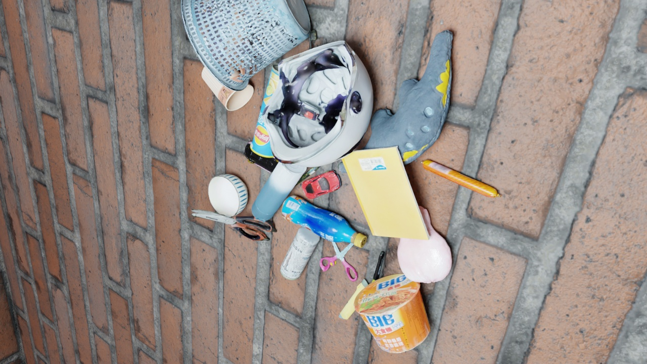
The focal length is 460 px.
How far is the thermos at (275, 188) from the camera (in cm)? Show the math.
Edge pixels: (296, 163), (257, 219)
Physical span across the view ≈ 16.6 cm
Span in the image = √((296 - 257)² + (219 - 163)²) = 68 px
Depth = focal length × physical span / span in the image = 460 × 16.6 / 68 = 112.3 cm
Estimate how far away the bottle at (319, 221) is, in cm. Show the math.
Edge pixels: (283, 202), (365, 243)
Physical span across the view ≈ 21.6 cm
Span in the image = √((365 - 283)² + (243 - 202)²) = 92 px
Depth = focal length × physical span / span in the image = 460 × 21.6 / 92 = 108.0 cm
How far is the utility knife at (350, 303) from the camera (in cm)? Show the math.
Edge pixels: (367, 281), (342, 319)
Physical span across the view ≈ 11.1 cm
Span in the image = √((367 - 342)² + (319 - 281)²) = 45 px
Depth = focal length × physical span / span in the image = 460 × 11.1 / 45 = 113.5 cm
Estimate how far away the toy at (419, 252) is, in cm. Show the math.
Edge pixels: (421, 206), (421, 283)
Physical span across the view ≈ 15.9 cm
Span in the image = 283 - 206 = 77 px
Depth = focal length × physical span / span in the image = 460 × 15.9 / 77 = 95.0 cm
